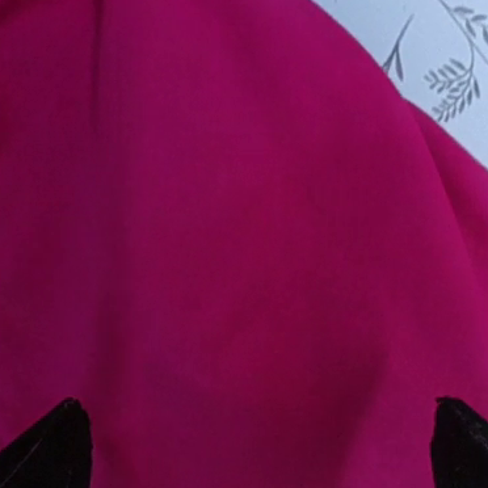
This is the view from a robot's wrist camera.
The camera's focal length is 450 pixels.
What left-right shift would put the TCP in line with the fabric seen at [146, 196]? Maybe 36 millimeters to the left.
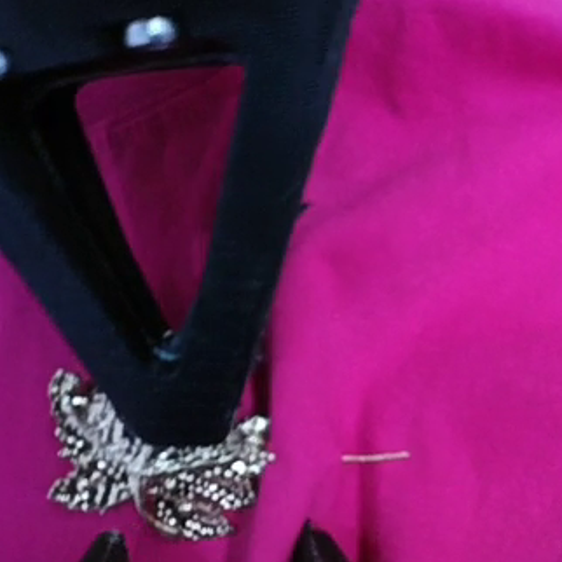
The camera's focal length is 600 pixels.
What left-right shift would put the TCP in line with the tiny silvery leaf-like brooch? Maybe 5 millimeters to the left.
